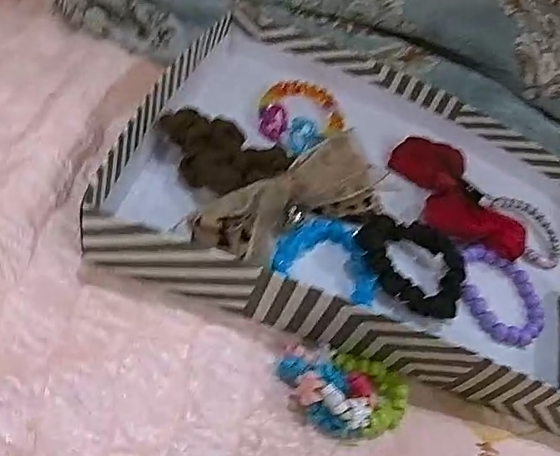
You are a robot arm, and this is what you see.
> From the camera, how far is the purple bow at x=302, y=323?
Not visible.
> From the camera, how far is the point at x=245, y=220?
8.6 in.
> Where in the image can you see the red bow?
x=453, y=195
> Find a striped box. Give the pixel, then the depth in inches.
x=320, y=316, 8.1 in
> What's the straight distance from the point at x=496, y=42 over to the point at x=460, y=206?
7.9 in.
